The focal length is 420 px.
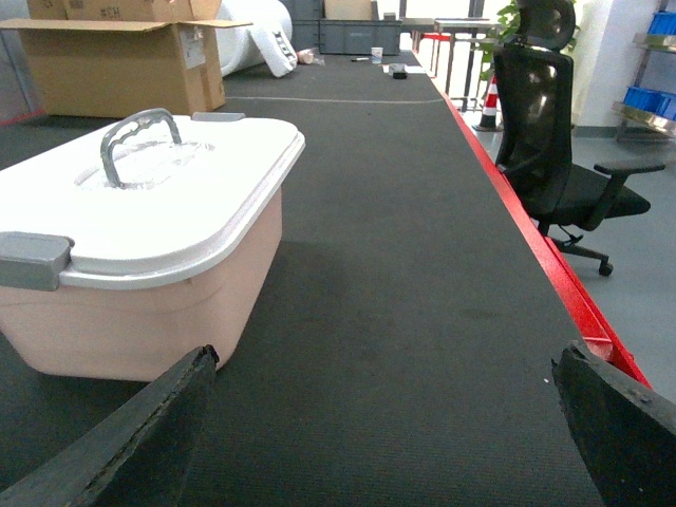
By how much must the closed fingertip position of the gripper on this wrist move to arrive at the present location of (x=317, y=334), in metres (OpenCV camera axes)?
(-0.035, 0.049, 0.329)

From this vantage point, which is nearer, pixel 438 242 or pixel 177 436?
pixel 177 436

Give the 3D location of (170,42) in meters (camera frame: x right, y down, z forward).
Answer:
(-0.448, -0.576, 1.091)

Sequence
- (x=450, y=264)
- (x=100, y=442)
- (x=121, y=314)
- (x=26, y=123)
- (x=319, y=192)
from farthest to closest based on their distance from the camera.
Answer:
(x=26, y=123), (x=319, y=192), (x=450, y=264), (x=121, y=314), (x=100, y=442)

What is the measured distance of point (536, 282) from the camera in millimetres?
514

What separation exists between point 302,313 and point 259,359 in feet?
0.260

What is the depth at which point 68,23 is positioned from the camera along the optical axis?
1.077 metres

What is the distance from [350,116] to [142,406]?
50.51 inches

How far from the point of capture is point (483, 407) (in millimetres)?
356

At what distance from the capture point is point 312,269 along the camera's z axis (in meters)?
0.534

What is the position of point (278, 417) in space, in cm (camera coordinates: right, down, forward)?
(-5.4, 12.7, 34.8)

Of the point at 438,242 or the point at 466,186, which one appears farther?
the point at 466,186

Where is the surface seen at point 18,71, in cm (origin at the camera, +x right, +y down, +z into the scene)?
(-97.5, -58.1, 126.7)

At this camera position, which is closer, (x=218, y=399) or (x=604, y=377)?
(x=604, y=377)

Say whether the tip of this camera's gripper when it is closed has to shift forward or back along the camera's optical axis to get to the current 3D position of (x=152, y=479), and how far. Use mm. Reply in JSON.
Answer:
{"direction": "back", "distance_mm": 24}

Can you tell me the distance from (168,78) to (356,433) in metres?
1.140

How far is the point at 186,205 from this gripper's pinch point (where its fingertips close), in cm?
25.6

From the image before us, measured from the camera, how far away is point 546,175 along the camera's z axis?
5.246 feet

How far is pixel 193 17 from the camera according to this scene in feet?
4.183

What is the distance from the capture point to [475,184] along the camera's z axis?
31.70 inches

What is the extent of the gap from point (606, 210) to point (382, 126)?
0.992m

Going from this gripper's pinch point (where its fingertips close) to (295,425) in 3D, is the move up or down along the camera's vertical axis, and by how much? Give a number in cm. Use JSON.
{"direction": "down", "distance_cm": 10.9}

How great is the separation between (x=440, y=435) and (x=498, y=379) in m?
0.083

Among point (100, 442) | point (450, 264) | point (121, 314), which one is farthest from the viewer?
point (450, 264)

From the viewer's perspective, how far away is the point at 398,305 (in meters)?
0.472

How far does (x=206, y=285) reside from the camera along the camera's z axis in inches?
12.21

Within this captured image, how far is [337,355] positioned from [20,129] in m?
1.218
